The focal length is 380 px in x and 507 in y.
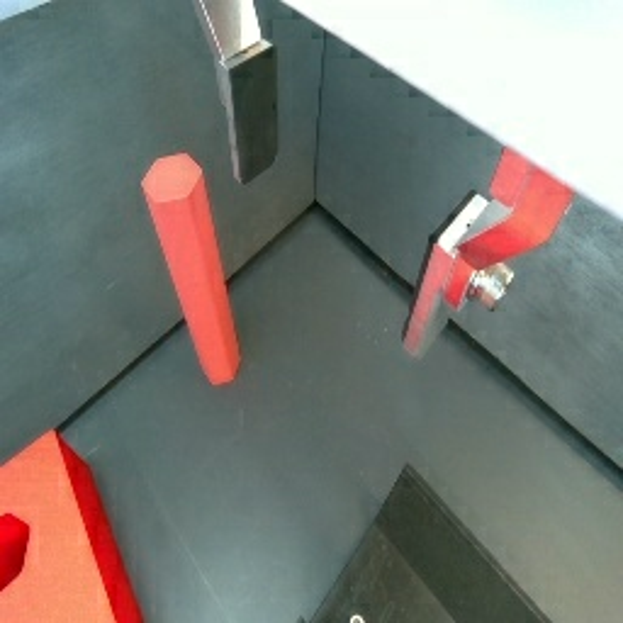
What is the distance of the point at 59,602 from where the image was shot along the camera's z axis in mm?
204

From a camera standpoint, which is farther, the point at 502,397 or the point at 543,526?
the point at 502,397

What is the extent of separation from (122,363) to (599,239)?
37.8cm

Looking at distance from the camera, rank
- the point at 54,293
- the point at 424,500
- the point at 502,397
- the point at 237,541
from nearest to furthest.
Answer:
the point at 424,500 → the point at 237,541 → the point at 54,293 → the point at 502,397

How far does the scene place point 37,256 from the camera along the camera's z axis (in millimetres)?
283

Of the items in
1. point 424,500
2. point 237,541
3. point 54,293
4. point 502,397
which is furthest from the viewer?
point 502,397

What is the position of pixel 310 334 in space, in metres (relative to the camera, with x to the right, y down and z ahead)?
(0.005, 0.014, 0.341)

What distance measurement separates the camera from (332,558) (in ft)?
0.846

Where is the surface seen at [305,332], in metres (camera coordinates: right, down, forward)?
(0.001, 0.012, 0.342)

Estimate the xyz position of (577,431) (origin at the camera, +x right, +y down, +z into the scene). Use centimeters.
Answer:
(21.5, 7.0, 29.7)

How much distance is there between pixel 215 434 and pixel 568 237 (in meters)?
0.295

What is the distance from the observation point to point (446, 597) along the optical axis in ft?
0.776

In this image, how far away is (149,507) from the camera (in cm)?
27.4

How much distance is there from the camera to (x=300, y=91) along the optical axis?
1.276 ft

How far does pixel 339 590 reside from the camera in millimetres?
243

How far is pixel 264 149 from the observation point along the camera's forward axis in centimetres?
17.3

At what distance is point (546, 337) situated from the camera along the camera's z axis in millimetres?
297

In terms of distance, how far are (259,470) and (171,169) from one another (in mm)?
171

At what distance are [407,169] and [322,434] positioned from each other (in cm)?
19.8

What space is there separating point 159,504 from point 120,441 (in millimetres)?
53

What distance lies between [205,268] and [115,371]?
0.434 feet

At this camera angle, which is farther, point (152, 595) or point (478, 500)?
point (478, 500)
